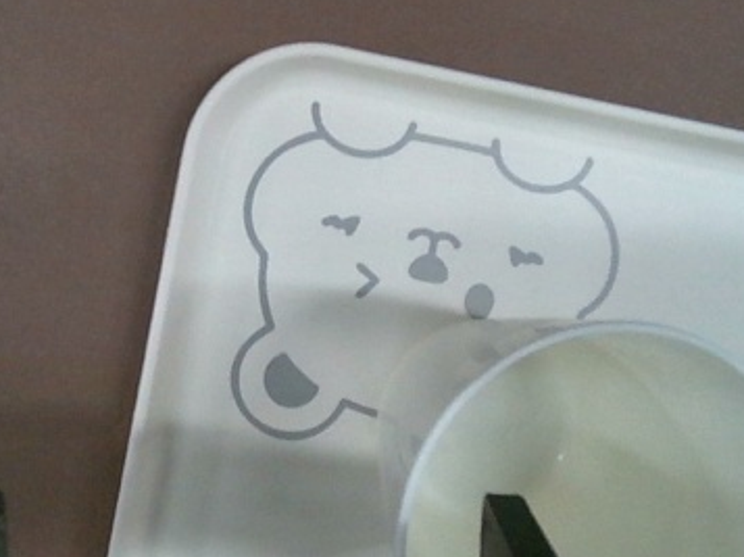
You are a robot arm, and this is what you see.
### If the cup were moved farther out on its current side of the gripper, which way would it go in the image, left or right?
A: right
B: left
A

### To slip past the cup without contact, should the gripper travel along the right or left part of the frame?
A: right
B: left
B

